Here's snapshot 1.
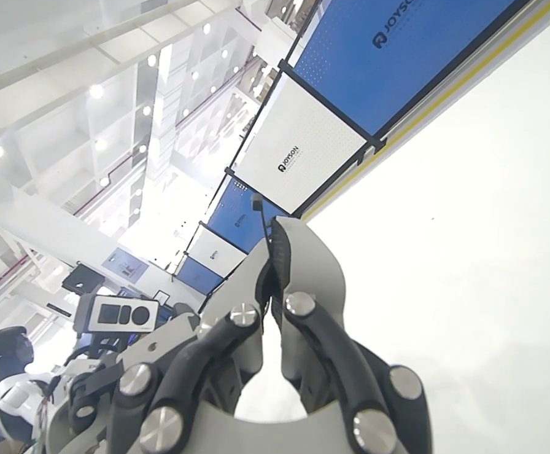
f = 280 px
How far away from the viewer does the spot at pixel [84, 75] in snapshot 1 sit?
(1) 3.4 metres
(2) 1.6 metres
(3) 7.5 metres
1
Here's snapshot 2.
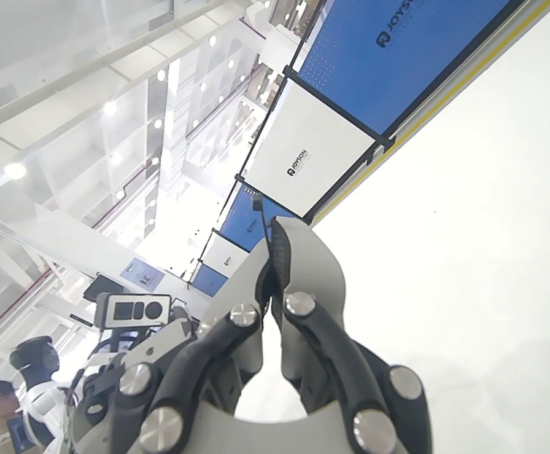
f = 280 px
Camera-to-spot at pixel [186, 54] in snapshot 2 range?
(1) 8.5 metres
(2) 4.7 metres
2
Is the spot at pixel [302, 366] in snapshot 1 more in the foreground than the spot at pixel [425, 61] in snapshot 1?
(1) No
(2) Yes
2
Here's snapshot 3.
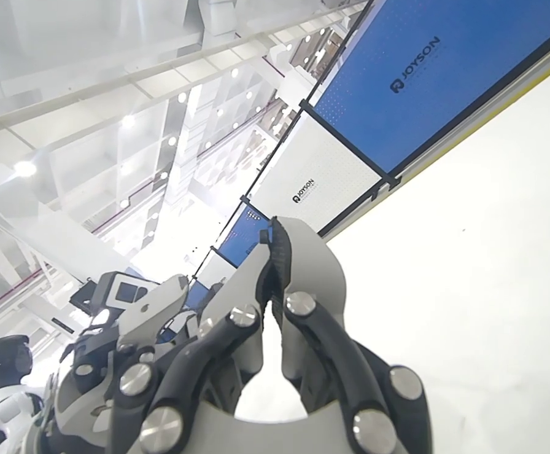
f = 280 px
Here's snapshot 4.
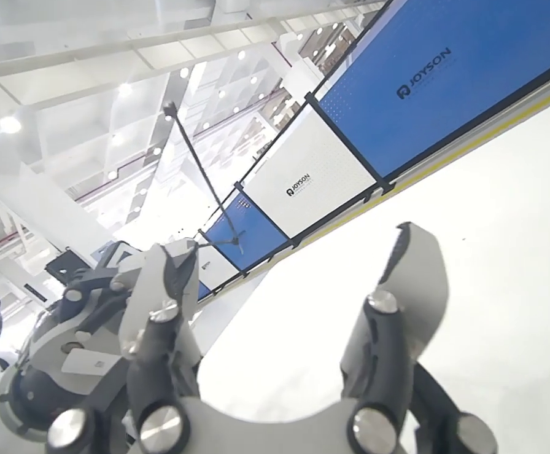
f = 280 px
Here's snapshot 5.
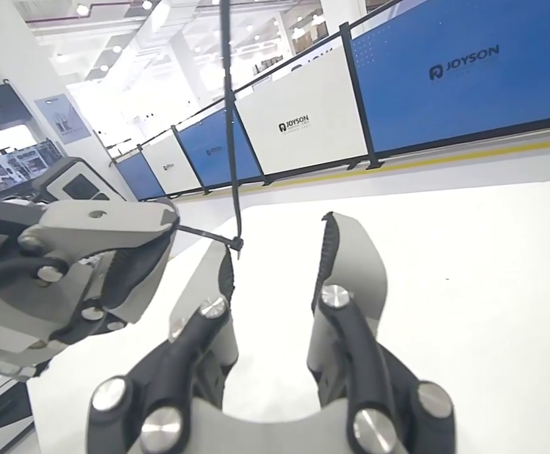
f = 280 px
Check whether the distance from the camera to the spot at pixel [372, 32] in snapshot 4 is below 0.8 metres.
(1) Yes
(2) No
2
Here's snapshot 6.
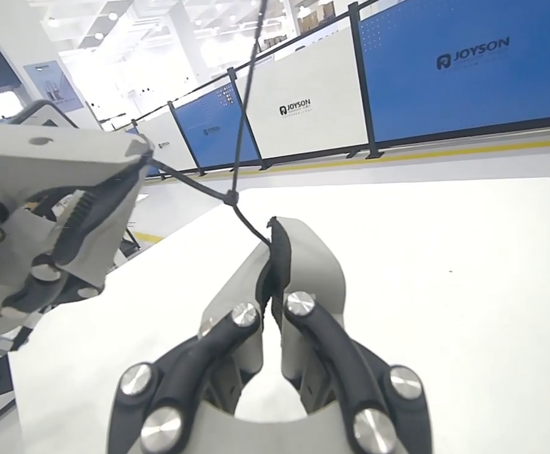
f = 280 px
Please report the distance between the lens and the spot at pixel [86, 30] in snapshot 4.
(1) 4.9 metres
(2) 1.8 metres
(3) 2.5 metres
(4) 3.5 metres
4
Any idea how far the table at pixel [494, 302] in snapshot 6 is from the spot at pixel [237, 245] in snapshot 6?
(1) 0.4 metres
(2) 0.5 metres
1
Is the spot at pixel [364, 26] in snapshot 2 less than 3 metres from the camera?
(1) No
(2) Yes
2
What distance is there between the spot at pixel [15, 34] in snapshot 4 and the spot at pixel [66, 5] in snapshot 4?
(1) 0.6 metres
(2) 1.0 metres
1
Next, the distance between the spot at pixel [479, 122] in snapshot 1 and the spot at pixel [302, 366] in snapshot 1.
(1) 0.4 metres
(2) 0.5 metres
1
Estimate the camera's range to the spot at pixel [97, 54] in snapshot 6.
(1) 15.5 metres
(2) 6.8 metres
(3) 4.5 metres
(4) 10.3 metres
3
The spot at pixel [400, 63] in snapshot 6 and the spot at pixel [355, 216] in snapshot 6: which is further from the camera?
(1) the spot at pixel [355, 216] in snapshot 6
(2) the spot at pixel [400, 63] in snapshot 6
2
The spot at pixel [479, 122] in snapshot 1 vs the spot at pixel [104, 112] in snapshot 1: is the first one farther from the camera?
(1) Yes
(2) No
2
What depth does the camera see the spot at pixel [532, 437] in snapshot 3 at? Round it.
0.1 metres
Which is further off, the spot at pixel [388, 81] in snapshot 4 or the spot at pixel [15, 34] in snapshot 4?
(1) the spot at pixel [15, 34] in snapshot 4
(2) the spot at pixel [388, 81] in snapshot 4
1
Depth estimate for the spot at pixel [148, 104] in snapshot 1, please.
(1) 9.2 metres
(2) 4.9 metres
2
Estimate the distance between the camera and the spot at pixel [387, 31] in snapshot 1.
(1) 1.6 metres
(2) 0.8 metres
1
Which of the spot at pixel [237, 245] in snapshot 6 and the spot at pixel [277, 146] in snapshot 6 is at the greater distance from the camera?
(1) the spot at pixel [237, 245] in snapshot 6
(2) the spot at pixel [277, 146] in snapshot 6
2
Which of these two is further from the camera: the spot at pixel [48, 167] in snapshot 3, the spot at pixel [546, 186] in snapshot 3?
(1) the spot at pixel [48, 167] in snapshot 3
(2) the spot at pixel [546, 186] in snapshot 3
1
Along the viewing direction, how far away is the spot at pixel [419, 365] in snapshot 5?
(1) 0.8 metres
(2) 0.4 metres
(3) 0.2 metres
3
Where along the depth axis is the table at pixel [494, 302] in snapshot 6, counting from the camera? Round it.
0.2 metres
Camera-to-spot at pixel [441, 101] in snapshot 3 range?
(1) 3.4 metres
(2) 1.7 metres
2
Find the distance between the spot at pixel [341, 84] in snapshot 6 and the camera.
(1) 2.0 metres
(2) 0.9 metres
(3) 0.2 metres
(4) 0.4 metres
1
